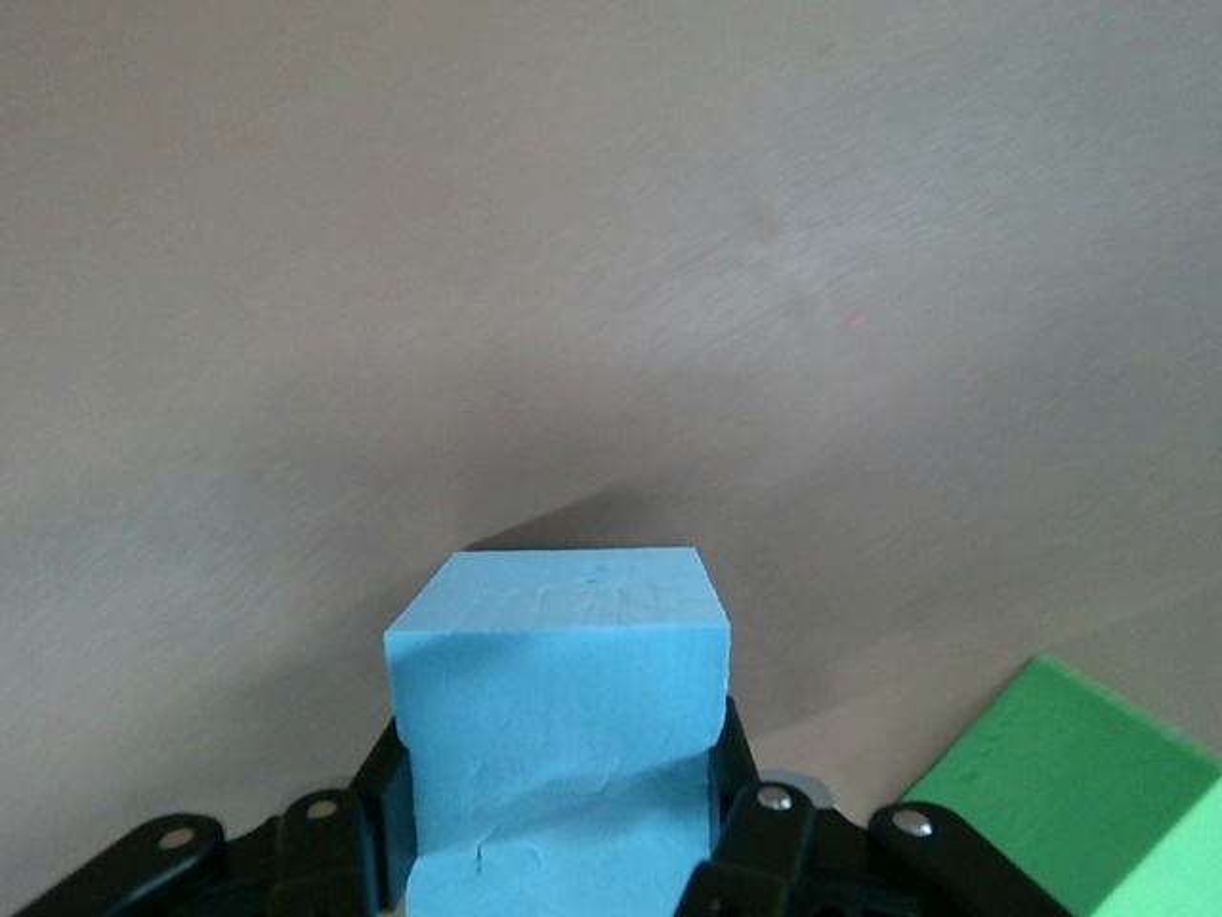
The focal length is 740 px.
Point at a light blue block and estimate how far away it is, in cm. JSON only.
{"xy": [562, 677], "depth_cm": 12.9}
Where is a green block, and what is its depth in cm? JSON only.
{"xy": [1093, 793], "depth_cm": 15.4}
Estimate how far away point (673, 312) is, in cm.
18.1
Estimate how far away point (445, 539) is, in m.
0.188
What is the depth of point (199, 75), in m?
0.174
